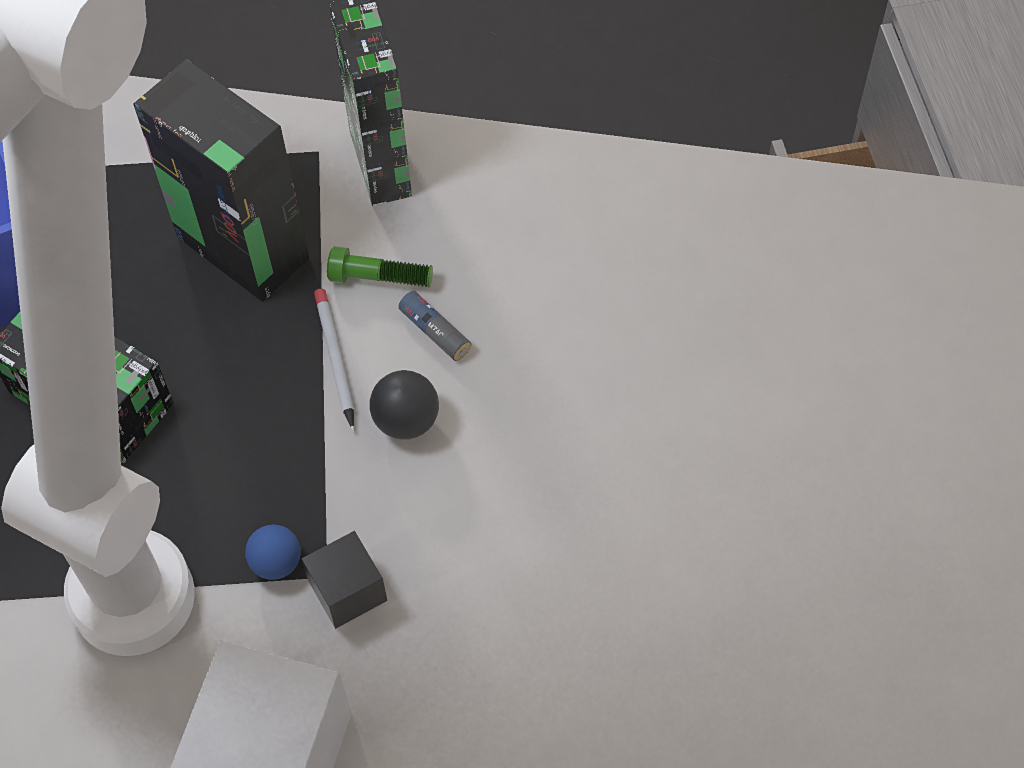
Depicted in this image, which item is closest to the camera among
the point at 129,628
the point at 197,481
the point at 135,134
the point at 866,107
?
the point at 129,628

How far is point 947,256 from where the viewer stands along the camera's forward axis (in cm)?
150.1

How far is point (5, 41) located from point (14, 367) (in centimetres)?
53.6

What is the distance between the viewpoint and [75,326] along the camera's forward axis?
1044 millimetres

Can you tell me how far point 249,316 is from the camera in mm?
1482

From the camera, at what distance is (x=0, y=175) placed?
5.102 feet

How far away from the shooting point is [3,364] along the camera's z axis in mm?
1389

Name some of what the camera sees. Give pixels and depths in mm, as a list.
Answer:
- pen (335, 356): 1450 mm
- box (224, 178): 1337 mm

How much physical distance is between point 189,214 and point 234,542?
0.932ft

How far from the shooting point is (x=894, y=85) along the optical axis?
5.618 ft

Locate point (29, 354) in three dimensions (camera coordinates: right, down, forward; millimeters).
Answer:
(-299, -18, 1072)

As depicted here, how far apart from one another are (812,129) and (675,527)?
4.702ft

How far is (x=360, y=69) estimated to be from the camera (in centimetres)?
138.7

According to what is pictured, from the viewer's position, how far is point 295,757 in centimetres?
119.9

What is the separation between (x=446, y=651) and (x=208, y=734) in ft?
0.68

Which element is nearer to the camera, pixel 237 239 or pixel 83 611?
pixel 83 611

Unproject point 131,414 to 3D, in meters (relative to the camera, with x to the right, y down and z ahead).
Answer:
(-0.305, 0.024, 1.385)

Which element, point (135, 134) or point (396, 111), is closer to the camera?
point (396, 111)
